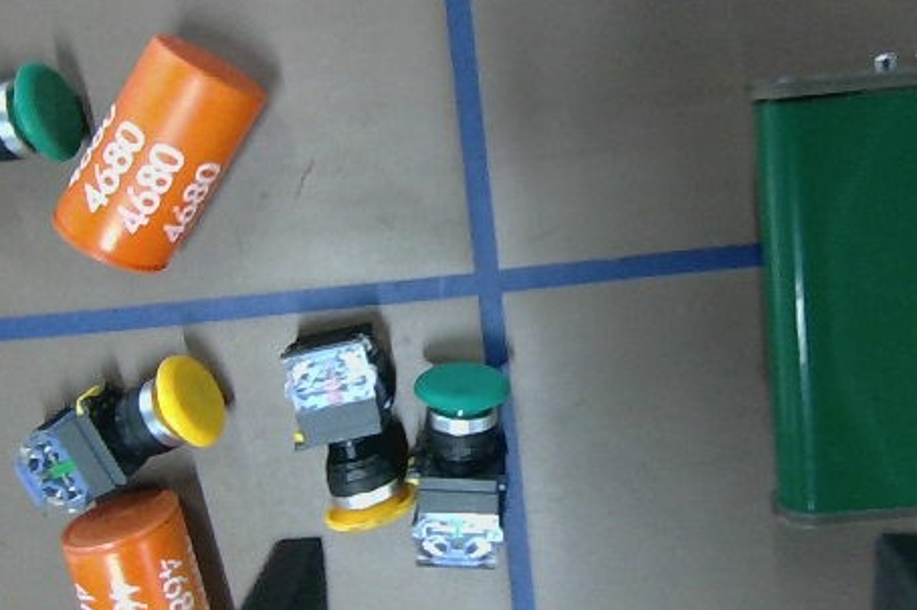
What forward distance along the gripper's pointing direction separates the fingertips from the yellow-capped button located at (188, 394), in millimeters? Return JSON.
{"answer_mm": 208}
How big is the sideways gap from the hand to the yellow-capped button located at (188, 394), and which way, in millimeters? Return JSON. Positive means left.
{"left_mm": 149}
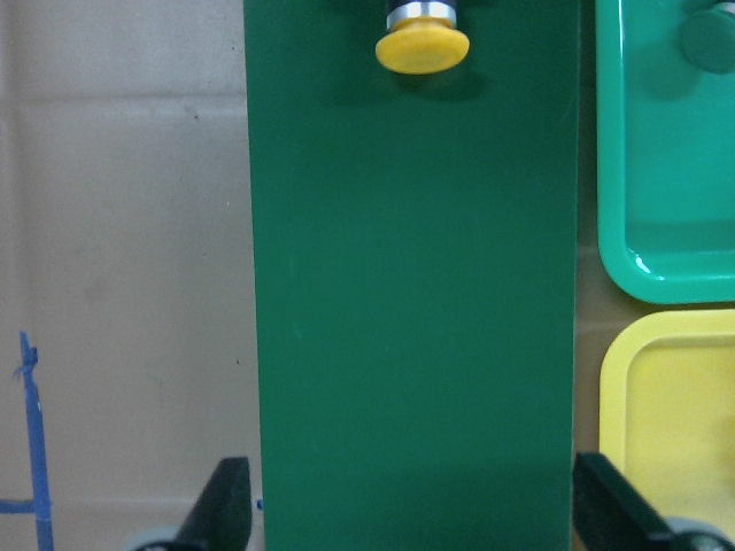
What forward distance along the gripper's pointing direction separates the fingertips from the yellow-capped button, in millimeters? Return JSON.
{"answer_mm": 65}
How big is the sideways gap from the hand to the yellow-capped button, and which way, in millimeters? Return JSON. Use signs: + is left.
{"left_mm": -8}
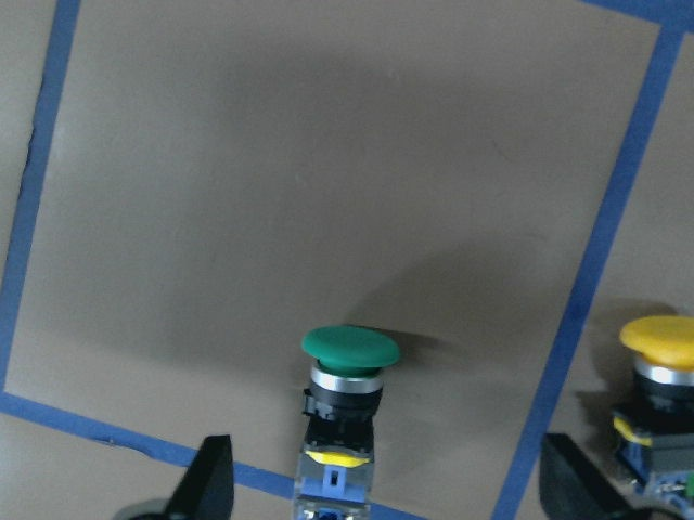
What forward distance along the gripper's pointing direction separates the fingertips from the yellow-capped button located at (664, 338), in millimeters? Return JSON.
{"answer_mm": 32}
How big is the sideways gap from the hand to the yellow-capped button located at (664, 338), and which way, in millimeters? Return JSON. Count left as positive.
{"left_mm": -107}
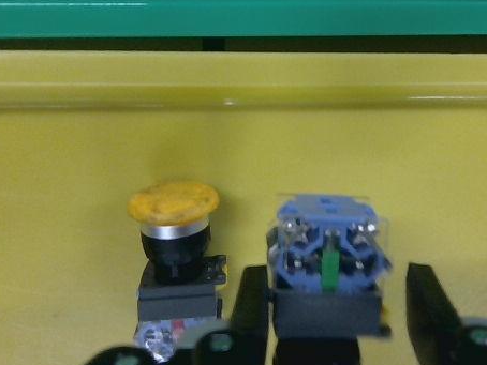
What forward distance along the gripper's pointing direction separates the fingertips from the yellow-capped button, in millimeters? Return JSON.
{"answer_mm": 47}
How big is the sideways gap from the hand to the yellow-capped button, and which way, in millimeters? Return JSON. Count left as positive.
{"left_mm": 65}
